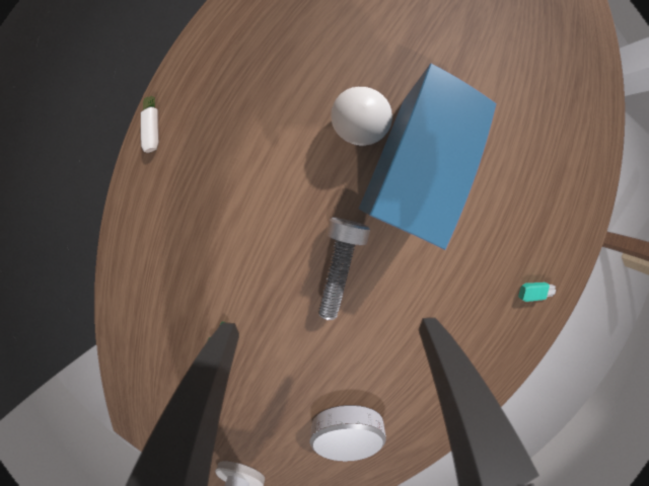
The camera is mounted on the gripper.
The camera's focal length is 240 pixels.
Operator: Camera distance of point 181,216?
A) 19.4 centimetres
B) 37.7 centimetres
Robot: A
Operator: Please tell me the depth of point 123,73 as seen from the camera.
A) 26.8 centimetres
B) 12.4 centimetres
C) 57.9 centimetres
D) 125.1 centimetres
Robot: A
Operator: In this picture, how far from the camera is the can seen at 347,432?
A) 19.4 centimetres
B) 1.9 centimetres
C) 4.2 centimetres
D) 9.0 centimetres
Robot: A
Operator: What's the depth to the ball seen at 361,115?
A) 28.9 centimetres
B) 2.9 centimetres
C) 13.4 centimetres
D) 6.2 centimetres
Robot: C
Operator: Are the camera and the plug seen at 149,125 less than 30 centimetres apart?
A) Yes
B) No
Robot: A
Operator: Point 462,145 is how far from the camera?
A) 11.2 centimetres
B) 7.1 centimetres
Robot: A
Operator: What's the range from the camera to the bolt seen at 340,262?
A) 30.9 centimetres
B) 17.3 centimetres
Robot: B
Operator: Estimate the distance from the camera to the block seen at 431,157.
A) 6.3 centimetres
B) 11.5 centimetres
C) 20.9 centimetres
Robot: B
